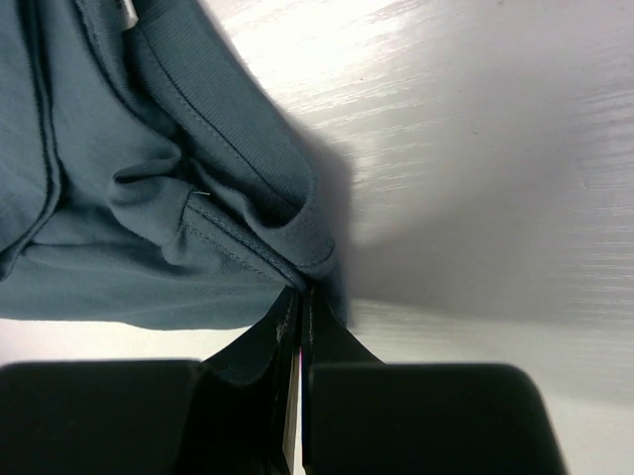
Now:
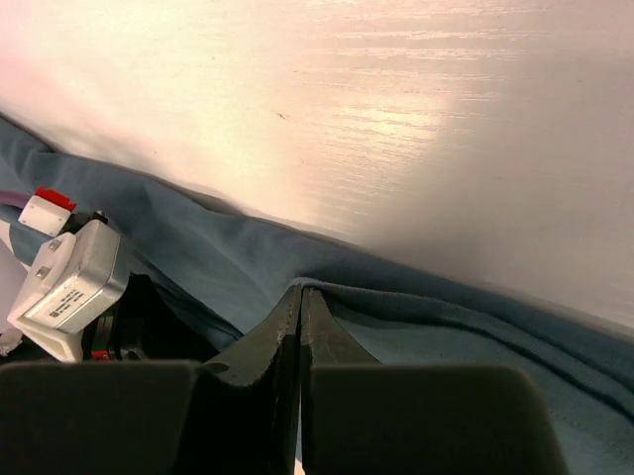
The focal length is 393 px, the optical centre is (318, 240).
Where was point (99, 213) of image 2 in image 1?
out of view
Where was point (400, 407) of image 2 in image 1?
on the gripper
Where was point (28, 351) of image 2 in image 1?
out of view
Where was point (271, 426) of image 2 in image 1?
on the gripper
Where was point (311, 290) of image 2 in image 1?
on the gripper
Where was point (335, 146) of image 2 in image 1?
out of view
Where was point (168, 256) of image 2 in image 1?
out of view
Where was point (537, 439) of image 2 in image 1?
on the gripper
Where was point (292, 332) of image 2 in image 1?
on the gripper
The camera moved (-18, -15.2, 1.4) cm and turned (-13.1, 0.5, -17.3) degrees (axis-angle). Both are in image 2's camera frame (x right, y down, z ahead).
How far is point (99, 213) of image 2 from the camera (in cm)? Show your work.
Match in image 1: out of view, so can't triangulate
Depth ≈ 18.8 cm
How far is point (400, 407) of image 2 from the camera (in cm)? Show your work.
Match in image 1: it moves with the camera, so can't triangulate
Depth ≈ 3.1 cm
